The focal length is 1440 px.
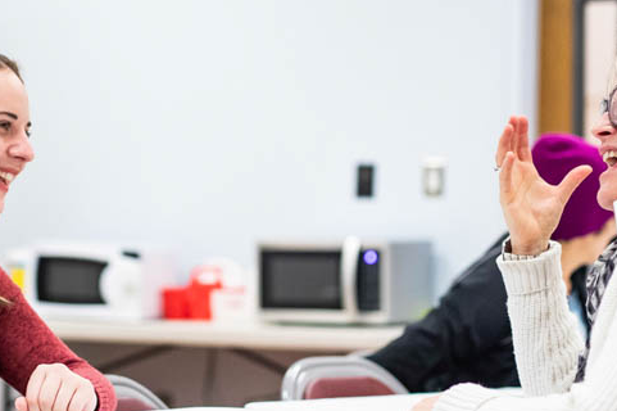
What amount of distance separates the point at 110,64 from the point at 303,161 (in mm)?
883

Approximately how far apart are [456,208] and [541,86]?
518 mm

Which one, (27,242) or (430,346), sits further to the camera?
(27,242)

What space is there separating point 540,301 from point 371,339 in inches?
94.6

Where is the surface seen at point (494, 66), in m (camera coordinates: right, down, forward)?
(0.63, -0.47, 5.00)

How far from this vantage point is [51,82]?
18.3 ft

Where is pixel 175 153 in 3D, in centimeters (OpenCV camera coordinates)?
(-50, -20, 542)

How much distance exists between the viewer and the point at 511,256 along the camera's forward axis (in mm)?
1990

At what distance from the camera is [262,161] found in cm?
529

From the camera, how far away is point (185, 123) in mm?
5416

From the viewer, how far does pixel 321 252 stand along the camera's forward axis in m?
4.69

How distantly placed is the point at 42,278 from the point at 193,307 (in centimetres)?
54

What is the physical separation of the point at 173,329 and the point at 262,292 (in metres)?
0.32

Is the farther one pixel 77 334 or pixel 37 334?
pixel 77 334

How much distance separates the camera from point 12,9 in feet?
18.6

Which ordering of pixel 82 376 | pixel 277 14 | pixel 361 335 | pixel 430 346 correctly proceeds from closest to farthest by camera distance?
pixel 82 376 < pixel 430 346 < pixel 361 335 < pixel 277 14

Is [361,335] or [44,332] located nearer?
[44,332]

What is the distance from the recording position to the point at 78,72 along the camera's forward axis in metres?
5.56

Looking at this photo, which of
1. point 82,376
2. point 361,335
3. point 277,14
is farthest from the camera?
point 277,14

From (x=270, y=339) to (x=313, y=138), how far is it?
0.99 m

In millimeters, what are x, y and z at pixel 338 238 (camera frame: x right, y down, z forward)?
(99, 112, 4949)

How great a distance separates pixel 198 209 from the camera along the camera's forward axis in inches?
212

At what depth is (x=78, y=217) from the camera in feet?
18.2
